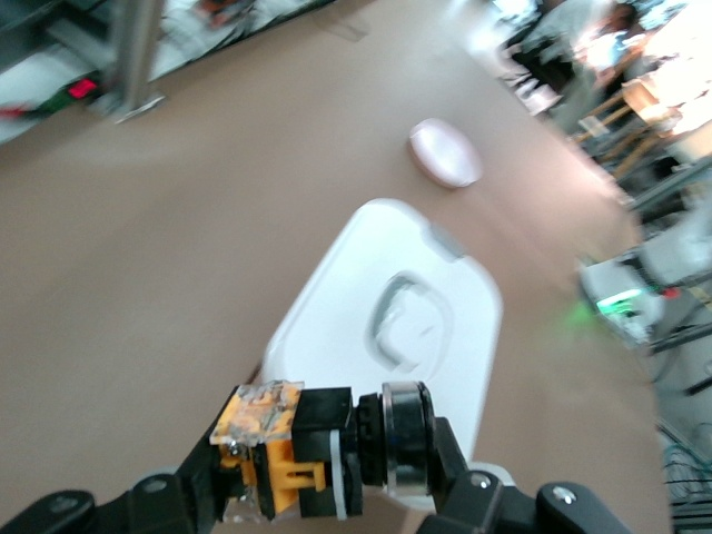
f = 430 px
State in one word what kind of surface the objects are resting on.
Table
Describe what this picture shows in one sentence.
A robot gripper with black and orange parts is held above a brown table with a white lidded container and a small pale pink round object on it, with blurry equipment in the background.
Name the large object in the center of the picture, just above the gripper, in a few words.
White lidded container
How far is the point at pixel (324,450) from me, looking through this camera?
120 millimetres.
